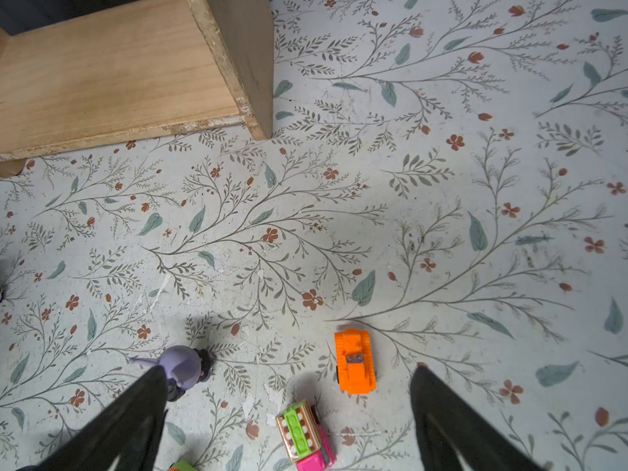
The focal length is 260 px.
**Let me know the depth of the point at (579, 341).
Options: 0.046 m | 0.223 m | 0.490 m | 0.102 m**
0.223 m

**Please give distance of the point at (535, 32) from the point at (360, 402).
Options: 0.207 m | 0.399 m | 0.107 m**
0.399 m

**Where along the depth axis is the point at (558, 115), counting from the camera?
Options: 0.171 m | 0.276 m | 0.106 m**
0.276 m

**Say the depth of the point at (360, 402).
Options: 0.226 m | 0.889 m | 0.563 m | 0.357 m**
0.226 m

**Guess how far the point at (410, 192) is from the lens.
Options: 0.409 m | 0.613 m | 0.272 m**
0.272 m

